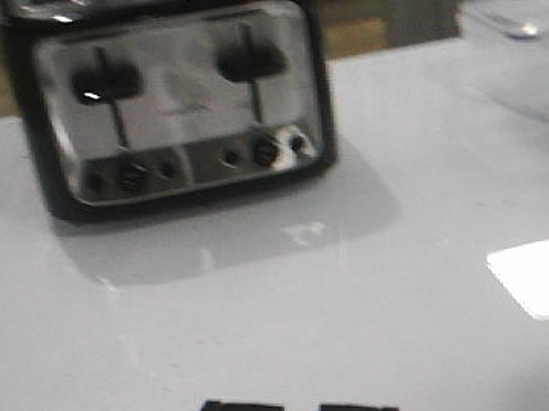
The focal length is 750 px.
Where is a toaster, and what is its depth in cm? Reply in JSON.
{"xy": [165, 86], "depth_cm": 60.0}
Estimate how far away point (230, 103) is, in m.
0.622
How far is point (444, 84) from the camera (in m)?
0.868
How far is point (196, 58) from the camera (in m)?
0.595
